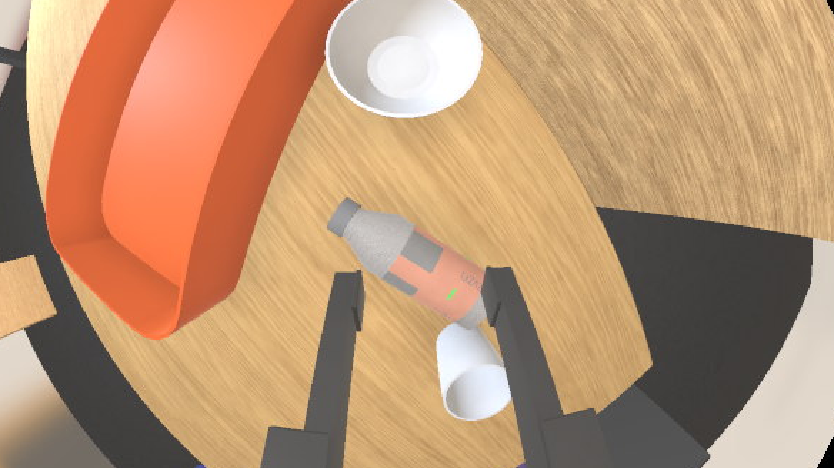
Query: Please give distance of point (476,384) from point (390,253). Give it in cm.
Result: 14
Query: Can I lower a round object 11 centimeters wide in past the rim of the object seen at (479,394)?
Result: No
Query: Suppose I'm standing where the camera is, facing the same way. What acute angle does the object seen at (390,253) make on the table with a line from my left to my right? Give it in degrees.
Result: 33
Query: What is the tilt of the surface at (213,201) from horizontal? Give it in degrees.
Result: 90
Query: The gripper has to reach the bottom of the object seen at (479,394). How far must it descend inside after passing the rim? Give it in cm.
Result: 8
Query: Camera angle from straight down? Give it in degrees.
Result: 9
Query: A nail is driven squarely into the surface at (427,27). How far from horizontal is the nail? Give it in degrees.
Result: 42
